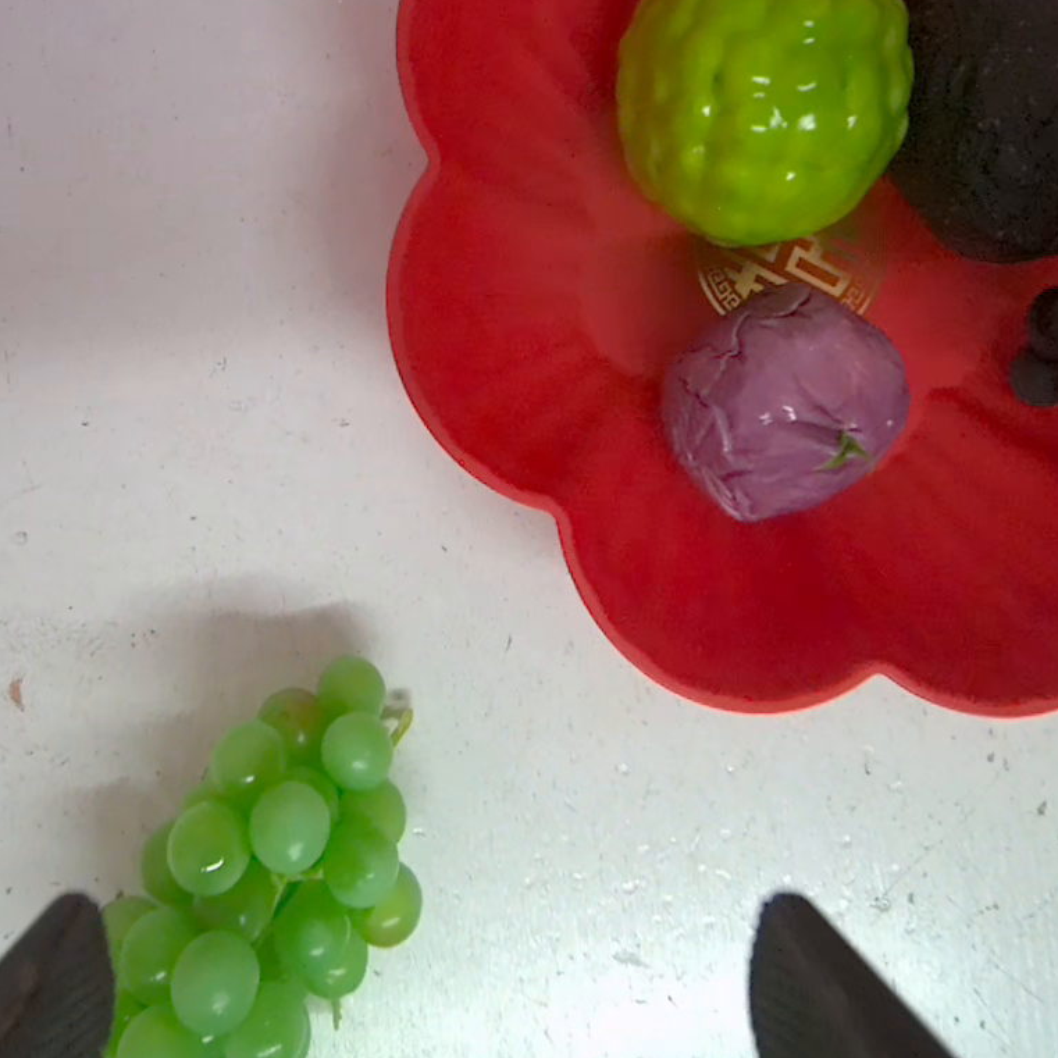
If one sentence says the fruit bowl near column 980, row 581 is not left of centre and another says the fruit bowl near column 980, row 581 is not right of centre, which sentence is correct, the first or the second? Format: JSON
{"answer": "the first"}
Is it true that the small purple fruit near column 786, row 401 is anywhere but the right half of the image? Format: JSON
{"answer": "no"}
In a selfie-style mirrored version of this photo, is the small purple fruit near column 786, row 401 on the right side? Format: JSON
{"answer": "no"}
